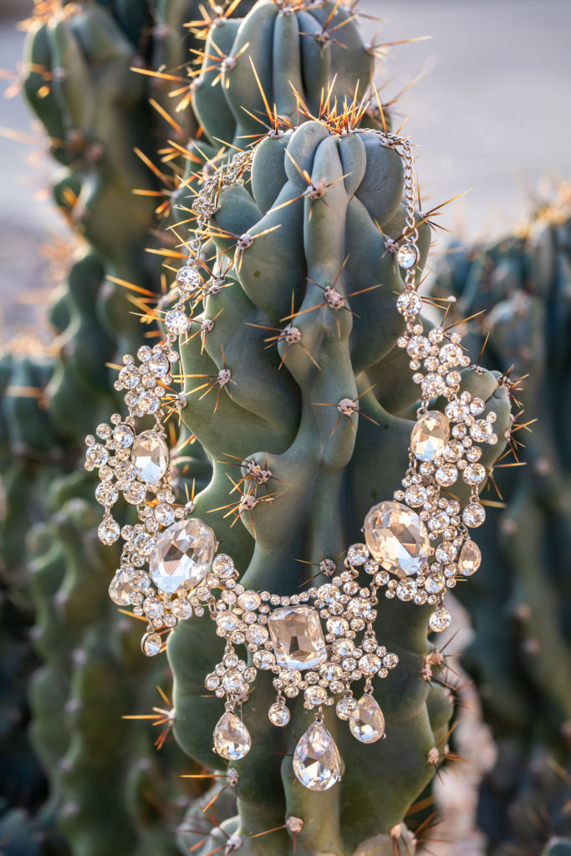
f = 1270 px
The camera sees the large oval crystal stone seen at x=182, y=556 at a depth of 0.423 meters.
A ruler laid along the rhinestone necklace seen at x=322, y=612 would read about 0.222 meters.
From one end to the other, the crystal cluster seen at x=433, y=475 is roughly 0.118 meters.
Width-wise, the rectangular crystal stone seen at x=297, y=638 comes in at 0.016 meters.
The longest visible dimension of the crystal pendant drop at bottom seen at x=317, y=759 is 0.022 meters.
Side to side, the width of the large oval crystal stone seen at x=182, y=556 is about 0.021 meters.
